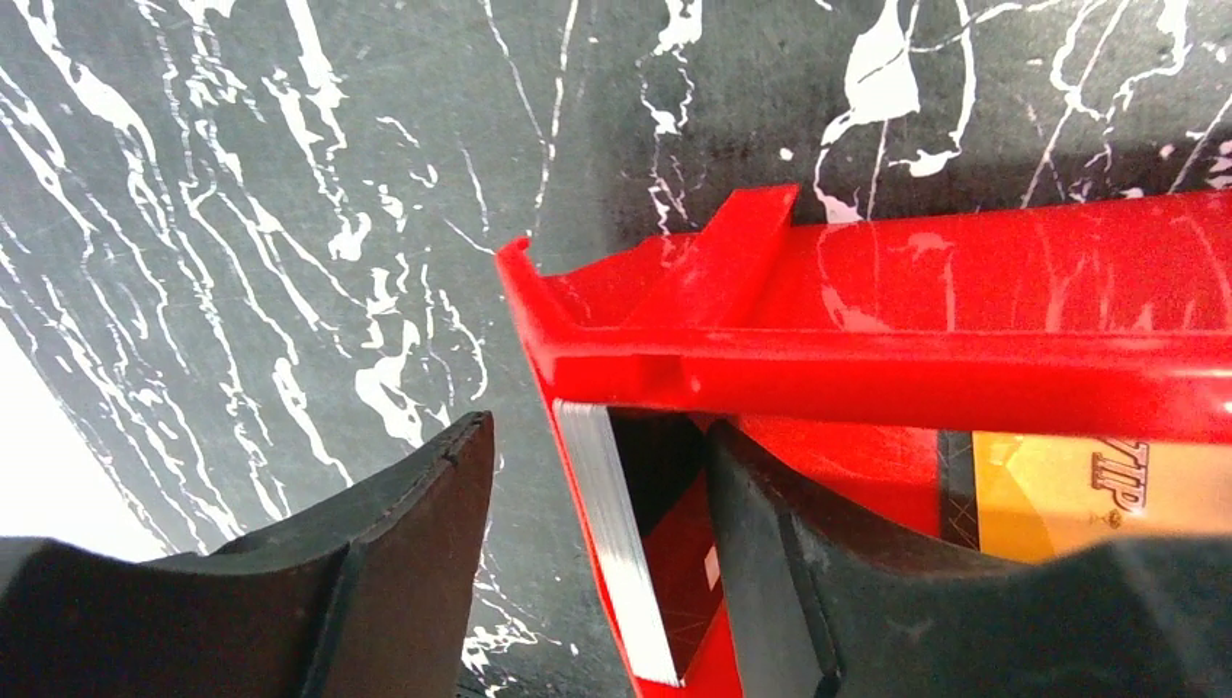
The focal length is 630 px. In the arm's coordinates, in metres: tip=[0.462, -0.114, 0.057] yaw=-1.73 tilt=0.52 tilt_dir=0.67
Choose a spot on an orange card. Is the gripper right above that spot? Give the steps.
Orange card: pixel (1046, 495)
Going straight down, the gripper lands at: (646, 357)
Gap right in the image ≈ 0.102 m
Gap up in the image ≈ -0.010 m
Image right, in the arm's axes = (cos(yaw), sin(yaw)) = (cos(-1.73), sin(-1.73)) = (-0.159, -0.987)
Image up, in the arm's axes = (-sin(yaw), cos(yaw)) = (0.987, -0.159)
Move = gap right × image right + gap up × image up = 0.102 × (-0.159, -0.987) + (-0.010) × (0.987, -0.159) = (-0.026, -0.099) m
New position = tip + move = (0.462, -0.114) + (-0.026, -0.099) = (0.436, -0.213) m
Distance to move = √((-0.026)² + (-0.099)²) = 0.102 m
Lined up (within 0.02 m)? 0.102 ≥ 0.02, so no
